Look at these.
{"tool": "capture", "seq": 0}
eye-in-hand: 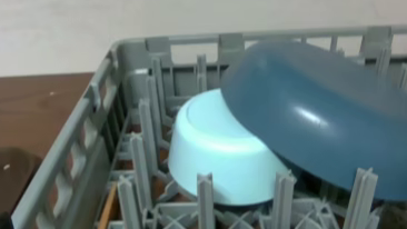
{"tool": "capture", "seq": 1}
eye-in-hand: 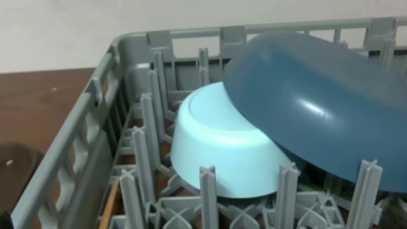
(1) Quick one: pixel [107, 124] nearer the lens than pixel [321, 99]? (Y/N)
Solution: N
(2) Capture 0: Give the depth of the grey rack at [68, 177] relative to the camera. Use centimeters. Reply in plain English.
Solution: 26 cm from the camera.
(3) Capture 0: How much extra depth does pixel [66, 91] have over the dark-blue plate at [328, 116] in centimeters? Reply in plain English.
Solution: Roughly 31 cm.
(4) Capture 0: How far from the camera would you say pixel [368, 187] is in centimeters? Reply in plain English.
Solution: Its depth is about 24 cm.
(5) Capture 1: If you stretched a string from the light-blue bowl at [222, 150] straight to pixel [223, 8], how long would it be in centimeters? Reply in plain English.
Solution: It's about 37 cm.
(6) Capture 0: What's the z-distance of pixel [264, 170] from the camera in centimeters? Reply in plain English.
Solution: Roughly 27 cm.
